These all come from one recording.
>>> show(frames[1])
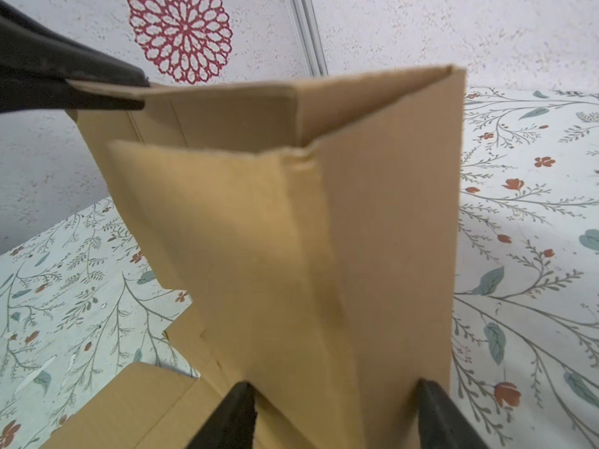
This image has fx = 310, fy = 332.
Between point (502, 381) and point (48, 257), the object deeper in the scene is point (48, 257).
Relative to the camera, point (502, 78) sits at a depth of 41.0cm.
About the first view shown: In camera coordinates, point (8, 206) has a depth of 54.8cm.
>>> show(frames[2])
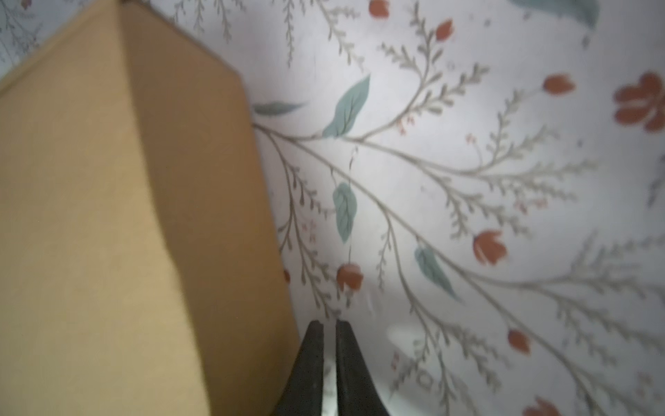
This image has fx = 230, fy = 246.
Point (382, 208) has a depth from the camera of 9.6cm.
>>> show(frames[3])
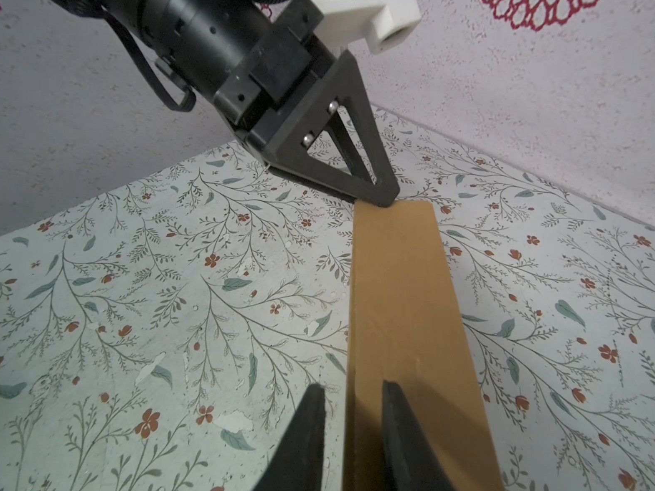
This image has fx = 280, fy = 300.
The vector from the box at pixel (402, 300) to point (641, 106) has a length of 47.7cm.
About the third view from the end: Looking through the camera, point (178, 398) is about 20.7cm away.
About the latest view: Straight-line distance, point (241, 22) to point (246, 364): 25.0cm.
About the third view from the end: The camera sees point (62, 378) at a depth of 26.3cm.
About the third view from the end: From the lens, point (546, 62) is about 35.8cm away.
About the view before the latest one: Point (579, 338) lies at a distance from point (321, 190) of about 10.2cm.
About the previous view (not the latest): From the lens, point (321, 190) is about 10.4cm away.
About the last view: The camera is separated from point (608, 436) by 21.3cm.
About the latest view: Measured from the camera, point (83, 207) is 44.2cm away.
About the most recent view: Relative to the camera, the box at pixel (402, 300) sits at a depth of 13.6cm.
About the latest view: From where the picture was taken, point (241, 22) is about 14.0cm away.
